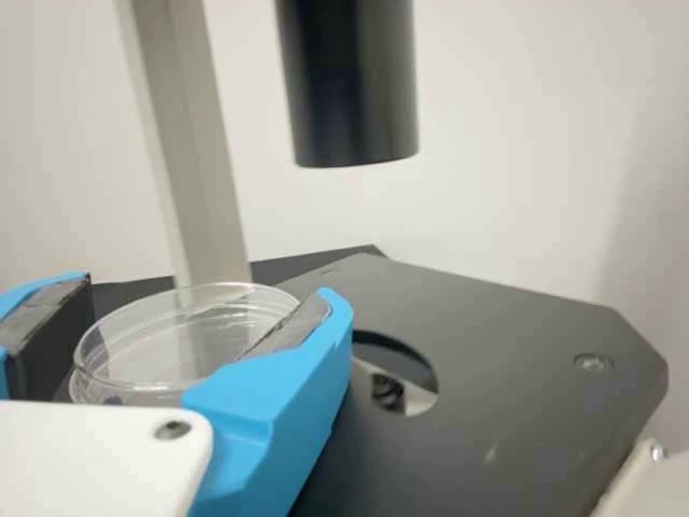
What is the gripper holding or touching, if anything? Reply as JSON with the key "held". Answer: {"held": "clear round dish"}
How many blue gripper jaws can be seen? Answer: Two
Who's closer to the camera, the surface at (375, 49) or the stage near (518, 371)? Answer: surface at (375, 49)
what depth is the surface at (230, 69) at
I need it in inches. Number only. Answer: 32.0
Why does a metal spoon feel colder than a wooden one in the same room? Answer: Metal conducts heat away from your hand faster than wood does.
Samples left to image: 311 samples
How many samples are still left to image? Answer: There are 311 samples left to image.
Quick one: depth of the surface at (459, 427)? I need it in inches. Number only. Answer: 5.3
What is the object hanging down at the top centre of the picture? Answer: A black cylinder, like a microscope part
